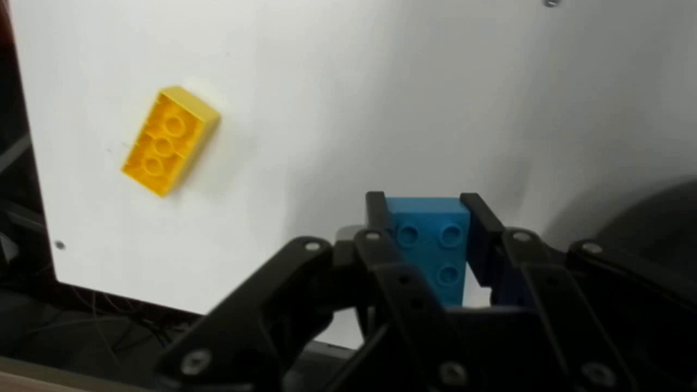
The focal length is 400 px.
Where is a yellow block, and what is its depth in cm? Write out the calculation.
Position in the image: (164, 144)
Edges: (141, 184), (196, 96)
Span in pixels = sqrt((196 - 141)^2 + (184 - 96)^2) = 104 px
Real span: about 6.6 cm
Depth = focal length * real span / span in pixels = 400 * 6.6 / 104 = 25.4 cm
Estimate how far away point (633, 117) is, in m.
0.218
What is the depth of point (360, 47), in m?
0.223
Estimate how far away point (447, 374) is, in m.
0.067
